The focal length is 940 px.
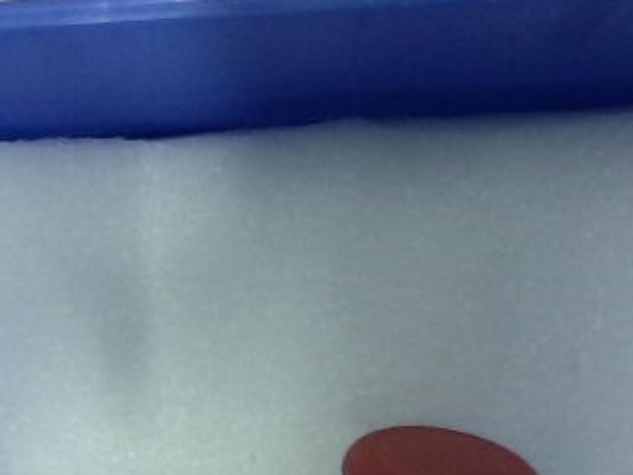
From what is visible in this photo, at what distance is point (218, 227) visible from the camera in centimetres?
19.8

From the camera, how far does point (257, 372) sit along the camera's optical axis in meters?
0.20

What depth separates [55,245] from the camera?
0.20 m

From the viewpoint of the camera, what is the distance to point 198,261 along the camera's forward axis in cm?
19.8

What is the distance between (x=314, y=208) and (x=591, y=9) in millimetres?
68

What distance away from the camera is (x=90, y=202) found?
7.71 inches

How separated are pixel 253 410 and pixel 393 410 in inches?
1.18

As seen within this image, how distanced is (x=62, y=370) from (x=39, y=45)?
71mm

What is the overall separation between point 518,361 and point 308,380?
0.04 meters

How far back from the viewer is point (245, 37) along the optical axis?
0.543 ft

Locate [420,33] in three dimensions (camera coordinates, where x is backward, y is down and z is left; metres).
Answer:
(-0.169, -0.037, -0.019)

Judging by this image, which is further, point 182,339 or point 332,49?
point 182,339

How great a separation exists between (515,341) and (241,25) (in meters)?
0.09

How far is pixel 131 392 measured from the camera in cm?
20.0

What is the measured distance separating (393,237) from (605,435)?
62mm

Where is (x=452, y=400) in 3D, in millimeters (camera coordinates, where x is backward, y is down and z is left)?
(-204, 35, -29)

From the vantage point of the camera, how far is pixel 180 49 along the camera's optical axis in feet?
0.55

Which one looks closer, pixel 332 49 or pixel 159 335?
pixel 332 49

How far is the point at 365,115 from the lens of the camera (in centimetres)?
19.8

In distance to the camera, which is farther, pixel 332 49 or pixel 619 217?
pixel 619 217

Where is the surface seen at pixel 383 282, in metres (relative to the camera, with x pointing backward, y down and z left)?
(-0.200, 0.009, -0.014)
